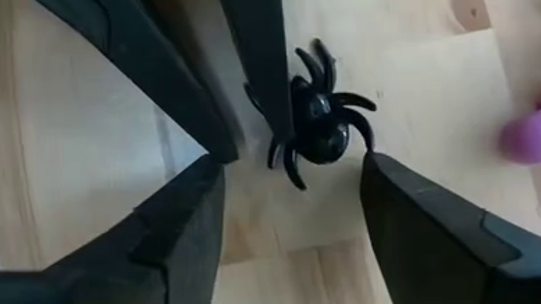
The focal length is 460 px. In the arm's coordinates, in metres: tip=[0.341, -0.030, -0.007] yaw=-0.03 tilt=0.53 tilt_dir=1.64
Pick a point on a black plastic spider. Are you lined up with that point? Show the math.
Black plastic spider: pixel (319, 120)
Spot straight below the gripper: (302, 179)
Error right in the picture ~ 0.004 m
Error up in the picture ~ 0.014 m
Picture right, in the arm's axes = (cos(yaw), sin(yaw)) = (cos(-0.03), sin(-0.03)) = (1.000, -0.030)
Picture up, in the arm's axes = (-sin(yaw), cos(yaw)) = (0.030, 1.000)
Move = error right * picture right + error up * picture up = 0.004 * (1.000, -0.030) + 0.014 * (0.030, 1.000) = (0.004, 0.014) m
Goal = tip + move = (0.341, -0.030) + (0.004, 0.014) = (0.345, -0.016) m
Length of the move = sqrt(0.004**2 + 0.014**2) = 0.015 m
Lined up (within 0.02 m)? 0.015 < 0.02, so yes
